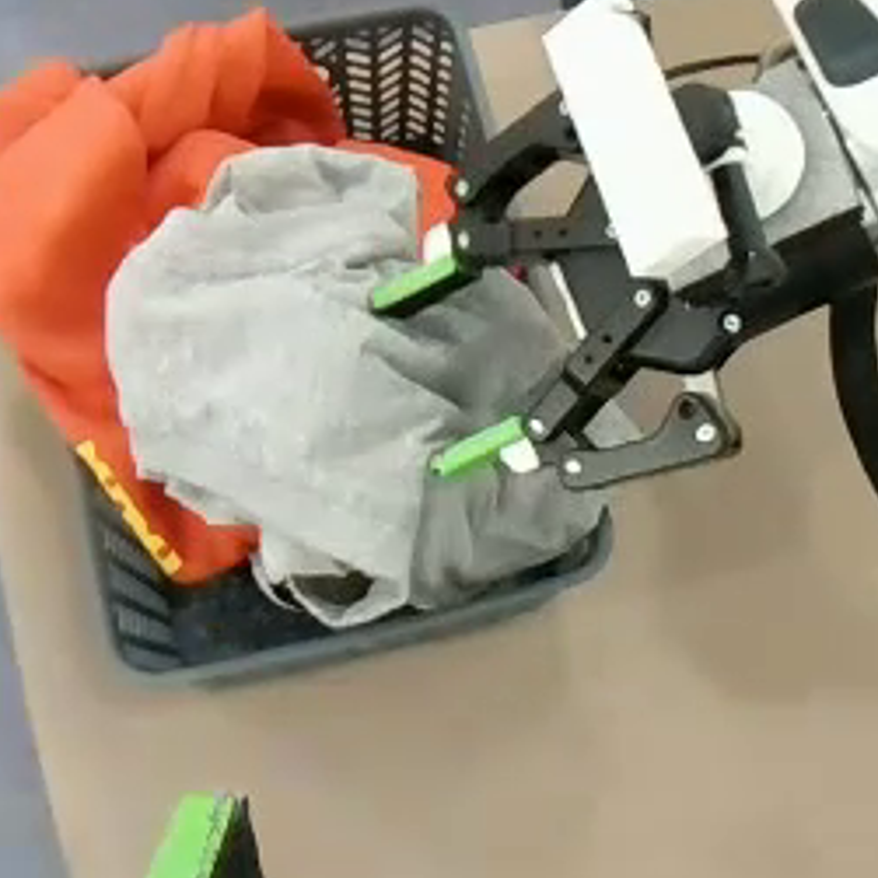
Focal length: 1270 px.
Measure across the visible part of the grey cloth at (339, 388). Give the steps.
Actual span ≈ 20.2 cm
Endpoints: (170, 214), (519, 573)
Apparent span = √((519 − 170)² + (573 − 214)²) = 501 px
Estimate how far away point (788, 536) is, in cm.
68.1
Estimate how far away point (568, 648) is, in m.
0.648
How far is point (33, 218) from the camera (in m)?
0.492
